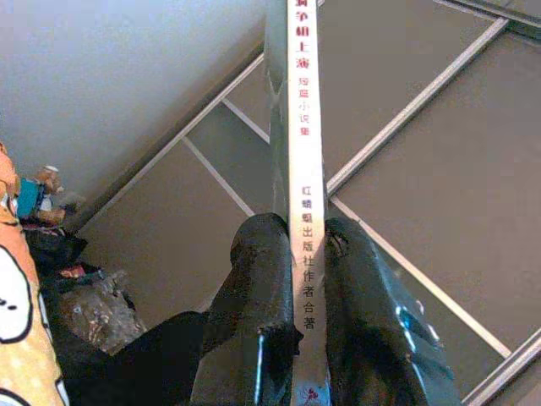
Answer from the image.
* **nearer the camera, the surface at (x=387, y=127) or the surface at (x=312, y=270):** the surface at (x=312, y=270)
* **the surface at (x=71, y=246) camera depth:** 105.4 cm
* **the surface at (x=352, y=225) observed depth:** 8.6 cm
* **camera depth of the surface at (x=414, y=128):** 106.3 cm
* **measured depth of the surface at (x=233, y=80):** 135.4 cm
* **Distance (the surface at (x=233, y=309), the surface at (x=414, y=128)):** 112.4 cm
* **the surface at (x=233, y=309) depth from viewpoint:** 6.4 cm
